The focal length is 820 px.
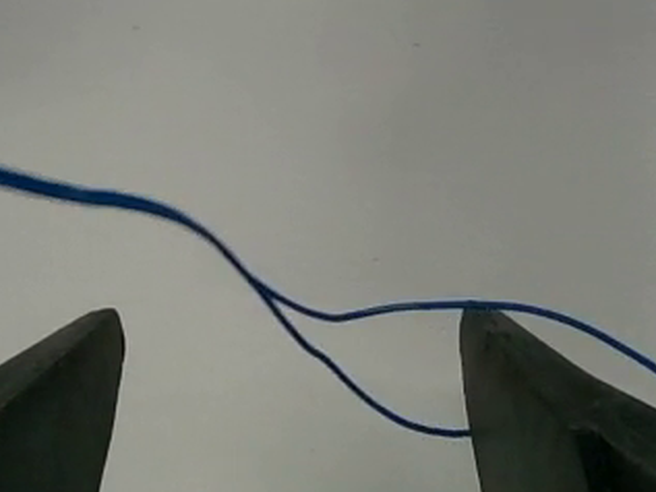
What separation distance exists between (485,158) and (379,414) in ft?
0.27

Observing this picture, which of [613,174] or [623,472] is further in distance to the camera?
[613,174]

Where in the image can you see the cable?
(332, 317)

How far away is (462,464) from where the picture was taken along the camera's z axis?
0.23 metres

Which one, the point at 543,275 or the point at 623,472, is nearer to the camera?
the point at 623,472

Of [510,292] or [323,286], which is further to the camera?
[323,286]

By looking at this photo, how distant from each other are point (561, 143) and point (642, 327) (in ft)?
0.18

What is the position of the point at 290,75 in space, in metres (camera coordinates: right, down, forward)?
(-0.013, -0.057, 0.274)

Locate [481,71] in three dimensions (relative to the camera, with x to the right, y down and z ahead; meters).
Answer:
(0.045, -0.051, 0.239)

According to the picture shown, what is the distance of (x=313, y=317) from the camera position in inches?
10.34

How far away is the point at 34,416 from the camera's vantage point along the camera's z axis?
0.10 meters

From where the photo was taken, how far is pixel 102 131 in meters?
0.32

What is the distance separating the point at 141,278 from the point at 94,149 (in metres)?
0.06

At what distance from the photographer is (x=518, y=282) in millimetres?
229

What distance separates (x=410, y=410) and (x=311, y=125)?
0.316 ft

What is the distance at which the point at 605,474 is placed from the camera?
0.08 m

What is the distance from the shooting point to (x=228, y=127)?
0.29 meters

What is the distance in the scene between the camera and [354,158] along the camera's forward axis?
10.18 inches
